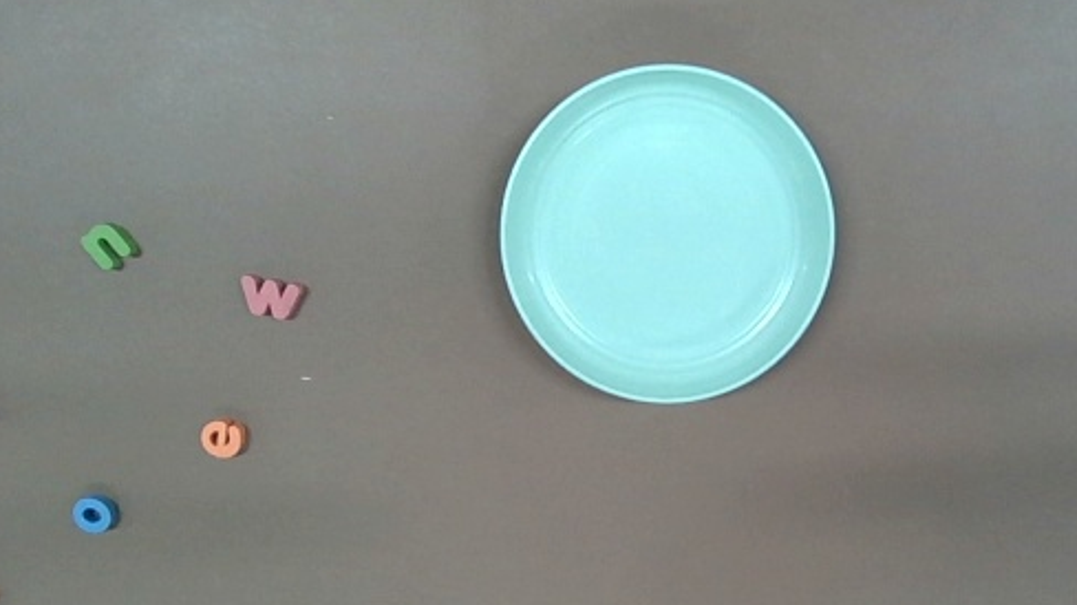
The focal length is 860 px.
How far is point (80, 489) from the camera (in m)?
0.57
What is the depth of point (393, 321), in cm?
54.1
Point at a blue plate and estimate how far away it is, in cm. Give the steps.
Pixel: (665, 210)
Opposite edges: (667, 65), (667, 402)
Span in the image = 402 - 65 = 337 px
Real span ~ 19.9 cm
Distance = focal length * real span / span in the image = 860 * 19.9 / 337 = 50.8 cm
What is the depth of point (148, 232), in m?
0.52
